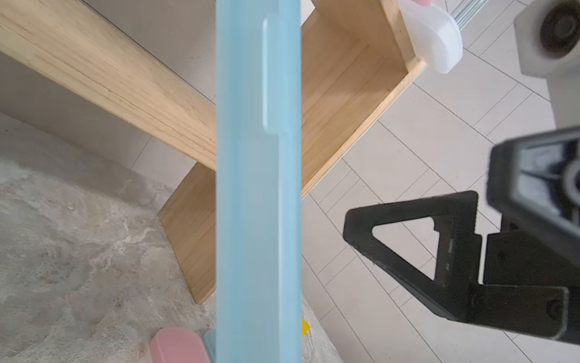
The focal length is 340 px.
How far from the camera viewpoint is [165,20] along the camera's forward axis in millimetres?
577

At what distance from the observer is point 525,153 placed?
0.09m

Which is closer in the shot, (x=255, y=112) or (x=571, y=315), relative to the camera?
(x=255, y=112)

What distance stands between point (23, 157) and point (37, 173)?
0.096 feet

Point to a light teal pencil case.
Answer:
(258,229)

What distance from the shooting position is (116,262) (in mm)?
418

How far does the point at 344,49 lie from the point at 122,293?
405 mm

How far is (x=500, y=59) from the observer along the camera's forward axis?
0.85 meters

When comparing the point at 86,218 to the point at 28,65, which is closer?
the point at 28,65

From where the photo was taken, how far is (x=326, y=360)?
63.9 centimetres

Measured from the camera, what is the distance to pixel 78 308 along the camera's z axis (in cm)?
33.0

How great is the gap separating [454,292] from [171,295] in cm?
37.7

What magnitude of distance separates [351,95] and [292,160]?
40.2 cm

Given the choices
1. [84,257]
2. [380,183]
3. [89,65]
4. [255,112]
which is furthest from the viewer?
[380,183]

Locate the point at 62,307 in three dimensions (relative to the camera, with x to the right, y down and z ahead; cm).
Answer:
(-23.1, 11.9, 31.8)

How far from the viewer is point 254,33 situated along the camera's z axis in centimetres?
8.0

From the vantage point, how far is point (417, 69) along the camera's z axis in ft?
1.44

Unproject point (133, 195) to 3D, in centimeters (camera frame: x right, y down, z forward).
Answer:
(-26.5, 2.4, 56.1)
